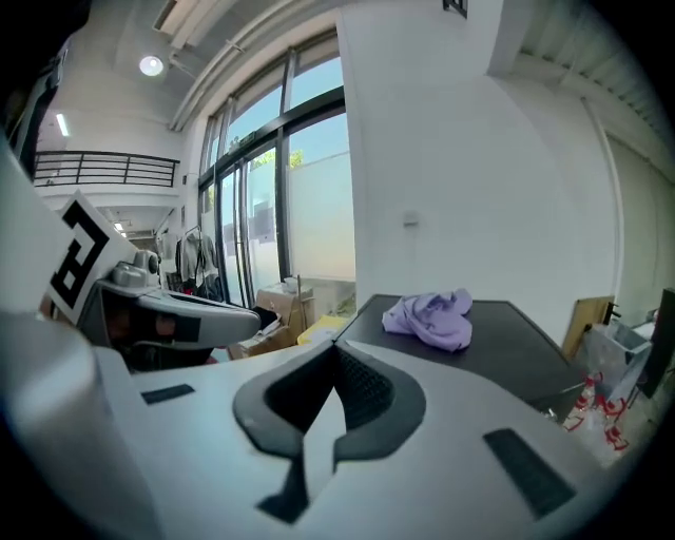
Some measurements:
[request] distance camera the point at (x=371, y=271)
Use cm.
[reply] 104.2 cm
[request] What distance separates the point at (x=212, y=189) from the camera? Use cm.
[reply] 245.6 cm
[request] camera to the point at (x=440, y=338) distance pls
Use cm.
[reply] 29.9 cm
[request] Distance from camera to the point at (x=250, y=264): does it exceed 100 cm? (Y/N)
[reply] Y
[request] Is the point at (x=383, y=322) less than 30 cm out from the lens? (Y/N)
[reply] N
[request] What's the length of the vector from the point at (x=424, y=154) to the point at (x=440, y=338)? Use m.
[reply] 1.028 m
